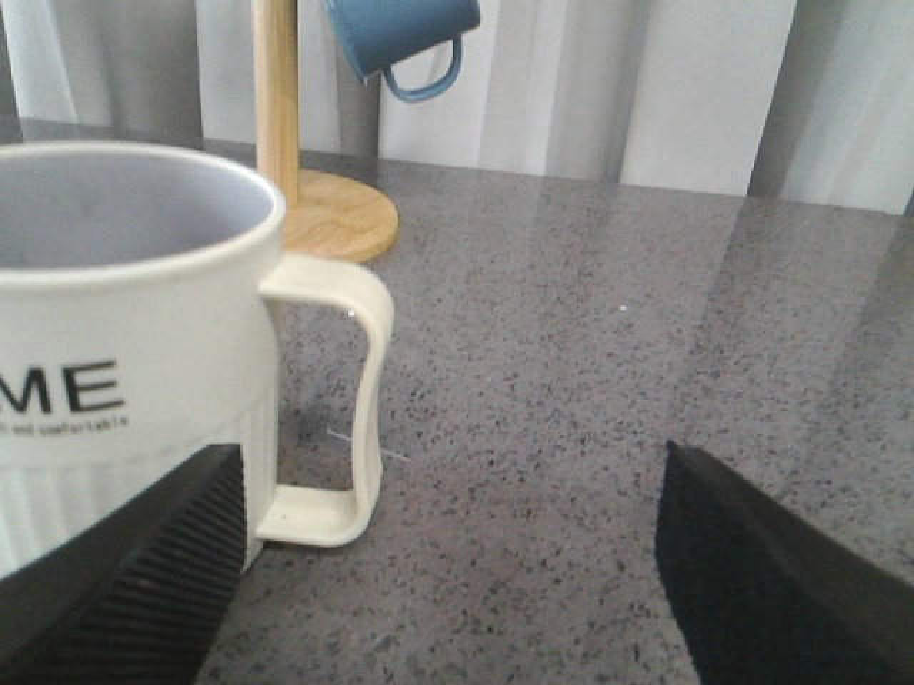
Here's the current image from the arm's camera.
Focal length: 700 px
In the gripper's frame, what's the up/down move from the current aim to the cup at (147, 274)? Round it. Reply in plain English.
To bring the jaws onto the cup at (147, 274) vertically in the wrist view, the gripper should travel 0.04 meters up.
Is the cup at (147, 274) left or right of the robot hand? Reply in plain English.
With the gripper as reference, the cup at (147, 274) sits to the left.
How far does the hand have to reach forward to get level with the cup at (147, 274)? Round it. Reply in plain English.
The forward offset of the cup at (147, 274) from the gripper's fingertips along the tool axis is 0.02 meters.
